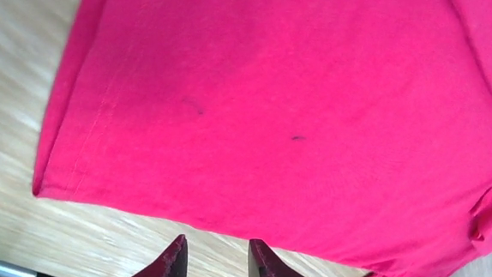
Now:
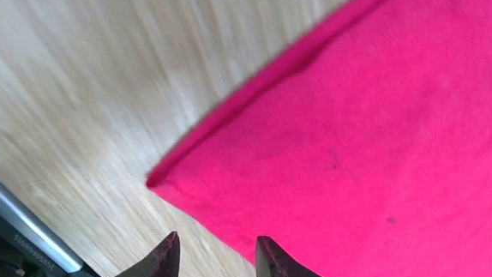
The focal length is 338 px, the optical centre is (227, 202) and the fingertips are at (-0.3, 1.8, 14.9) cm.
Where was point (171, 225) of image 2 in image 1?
[87, 217]
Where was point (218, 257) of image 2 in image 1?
[150, 228]
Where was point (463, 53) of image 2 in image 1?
out of view
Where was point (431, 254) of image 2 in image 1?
[365, 153]
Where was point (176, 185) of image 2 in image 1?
[58, 186]
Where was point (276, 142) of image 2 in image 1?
[124, 115]
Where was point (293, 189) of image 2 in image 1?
[174, 148]
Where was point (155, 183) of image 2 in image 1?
[38, 190]
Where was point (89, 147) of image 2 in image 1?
out of view
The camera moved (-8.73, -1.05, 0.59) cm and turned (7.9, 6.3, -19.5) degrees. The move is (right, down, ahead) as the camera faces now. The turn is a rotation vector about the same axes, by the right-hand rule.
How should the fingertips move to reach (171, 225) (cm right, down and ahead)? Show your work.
In image 1: (87, 217)
Lens distortion: small
Without the rotation = (87, 217) rotated by (-7.9, -6.3, 19.5) degrees = (36, 208)
Parallax in x = 36 - 171 = -135 px
Pixels from centre = 36 - 227 = -191 px
Depth = (focal length · move right - pixels from centre · move ahead) / parallax = (338 · (-8.73) - (-191) · 0.59) / (-135) = (-2950.74 - (-112.69)) / (-135) = -2838.05 / (-135) = 21.0 cm
Right of the camera = (x - centre x) · depth / focal length = (171 - 227) · 21.0 / 338 = -3.5 cm
Down from the camera = (y - centre y) · depth / focal length = (225 - 202) · 21.0 / 338 = 1.4 cm
From the fingertips = (right, down, depth) - fingertips = (-3.5, 1.4, 21.0) - (-0.3, 1.8, 14.9) = (-3.2, -0.4, 6.1) cm
Between the fingers? no
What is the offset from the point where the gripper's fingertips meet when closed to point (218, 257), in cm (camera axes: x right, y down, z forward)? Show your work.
In image 1: (150, 228)
Lens distortion: small
Without the rotation = (150, 228) rotated by (-7.9, -6.3, 19.5) degrees = (96, 241)
Parallax in x = 96 - 218 = -122 px
Pixels from centre = 96 - 227 = -131 px
Depth = (focal length · move right - pixels from centre · move ahead) / parallax = (338 · (-8.73) - (-131) · 0.59) / (-122) = (-2950.74 - (-77.29)) / (-122) = -2873.45 / (-122) = 23.6 cm
Right of the camera = (x - centre x) · depth / focal length = (218 - 227) · 23.6 / 338 = -0.6 cm
Down from the camera = (y - centre y) · depth / focal length = (257 - 202) · 23.6 / 338 = 3.8 cm
From the fingertips = (right, down, depth) - fingertips = (-0.6, 3.8, 23.6) - (-0.3, 1.8, 14.9) = (-0.3, 2.0, 8.7) cm
Between the fingers? no
